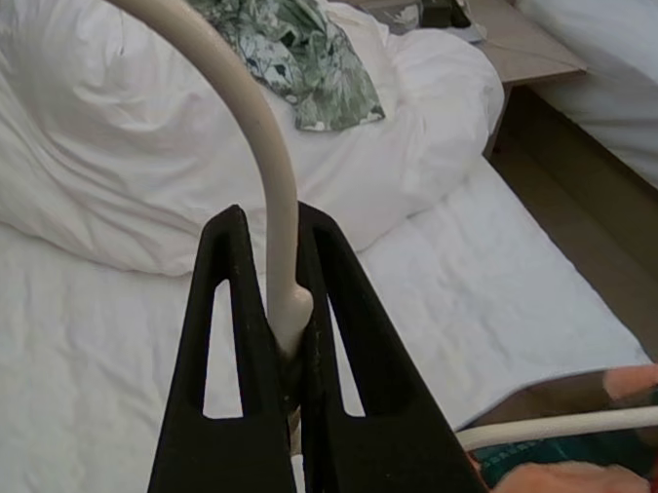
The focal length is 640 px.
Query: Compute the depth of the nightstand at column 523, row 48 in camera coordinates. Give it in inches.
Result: Approximately 74.3 inches.
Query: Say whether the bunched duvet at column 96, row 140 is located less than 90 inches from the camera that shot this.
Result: Yes.
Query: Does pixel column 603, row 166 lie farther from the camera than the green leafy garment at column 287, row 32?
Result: Yes.
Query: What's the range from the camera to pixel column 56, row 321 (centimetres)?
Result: Approximately 95.5 centimetres.
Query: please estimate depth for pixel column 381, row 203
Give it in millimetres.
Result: Approximately 1103 millimetres.
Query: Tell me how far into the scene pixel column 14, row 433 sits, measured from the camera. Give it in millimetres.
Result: Approximately 808 millimetres.
